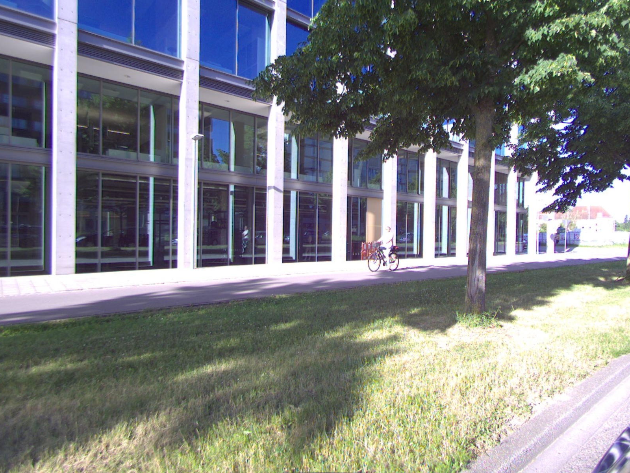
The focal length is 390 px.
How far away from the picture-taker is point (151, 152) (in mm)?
16922

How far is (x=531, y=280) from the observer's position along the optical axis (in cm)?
1237

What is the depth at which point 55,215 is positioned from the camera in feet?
38.1

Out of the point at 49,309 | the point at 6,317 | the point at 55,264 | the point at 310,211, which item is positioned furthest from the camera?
the point at 310,211

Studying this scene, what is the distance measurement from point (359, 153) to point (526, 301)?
187 inches

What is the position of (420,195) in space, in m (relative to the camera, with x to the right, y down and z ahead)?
(7.00, -2.63, 25.59)

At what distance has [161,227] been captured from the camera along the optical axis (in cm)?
1704

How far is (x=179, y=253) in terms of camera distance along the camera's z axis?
1428cm

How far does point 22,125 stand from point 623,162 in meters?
19.8

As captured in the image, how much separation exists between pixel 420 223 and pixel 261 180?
12.5 meters

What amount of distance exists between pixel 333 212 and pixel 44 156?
1153cm

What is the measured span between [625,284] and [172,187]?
15.9 metres

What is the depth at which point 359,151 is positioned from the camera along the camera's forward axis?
8.78 meters

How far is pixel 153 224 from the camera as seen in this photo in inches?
661

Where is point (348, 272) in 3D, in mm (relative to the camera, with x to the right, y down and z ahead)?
(1193, 1226, 13879)

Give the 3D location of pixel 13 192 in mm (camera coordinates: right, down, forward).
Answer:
(-9523, -1330, 12651)

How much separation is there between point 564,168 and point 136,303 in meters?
14.7

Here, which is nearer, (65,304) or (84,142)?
(65,304)

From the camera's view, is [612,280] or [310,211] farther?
[310,211]

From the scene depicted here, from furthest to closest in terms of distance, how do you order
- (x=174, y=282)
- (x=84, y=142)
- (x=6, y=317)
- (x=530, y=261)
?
(x=84, y=142) → (x=530, y=261) → (x=174, y=282) → (x=6, y=317)

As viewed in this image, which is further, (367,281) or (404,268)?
(404,268)

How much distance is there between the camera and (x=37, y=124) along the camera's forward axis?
42.4 ft

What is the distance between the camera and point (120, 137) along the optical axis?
24.0 metres
